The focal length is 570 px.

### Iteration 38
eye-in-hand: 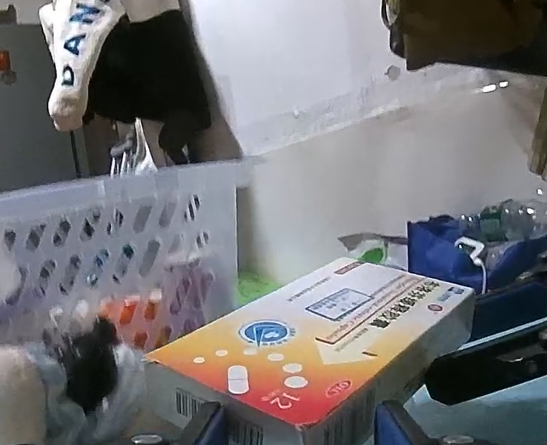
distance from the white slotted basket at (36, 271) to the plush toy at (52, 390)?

~0.144 meters


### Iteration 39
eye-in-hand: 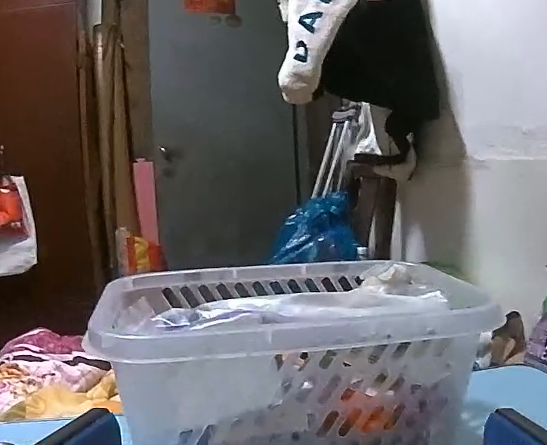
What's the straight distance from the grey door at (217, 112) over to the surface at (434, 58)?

~1.524 meters

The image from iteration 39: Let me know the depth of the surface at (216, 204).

~2.931 meters

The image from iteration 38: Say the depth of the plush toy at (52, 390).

~0.175 meters

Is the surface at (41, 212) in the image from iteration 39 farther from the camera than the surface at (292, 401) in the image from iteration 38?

Yep

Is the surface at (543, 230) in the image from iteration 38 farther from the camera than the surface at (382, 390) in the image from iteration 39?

Yep

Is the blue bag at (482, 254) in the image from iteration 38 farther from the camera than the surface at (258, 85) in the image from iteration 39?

Nope

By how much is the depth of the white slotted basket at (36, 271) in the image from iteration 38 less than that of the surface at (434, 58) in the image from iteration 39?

1.259 meters

